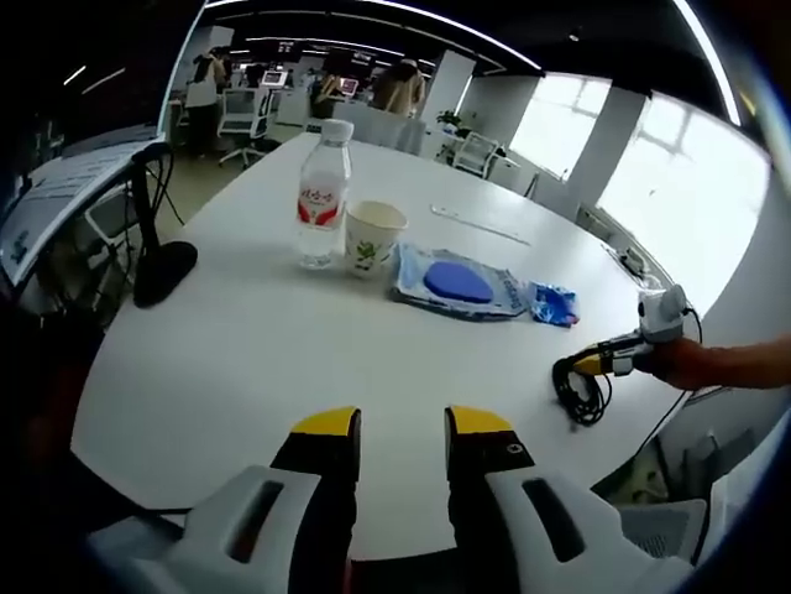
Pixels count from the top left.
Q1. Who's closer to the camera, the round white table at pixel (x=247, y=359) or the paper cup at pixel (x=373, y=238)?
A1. the round white table

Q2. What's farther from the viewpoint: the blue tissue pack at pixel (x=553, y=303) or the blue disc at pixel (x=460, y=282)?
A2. the blue tissue pack

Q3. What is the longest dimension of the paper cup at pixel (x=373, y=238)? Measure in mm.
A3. around 92 mm

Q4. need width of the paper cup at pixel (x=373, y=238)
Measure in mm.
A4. around 59 mm

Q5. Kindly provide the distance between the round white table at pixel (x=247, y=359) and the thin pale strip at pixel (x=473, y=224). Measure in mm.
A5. around 544 mm

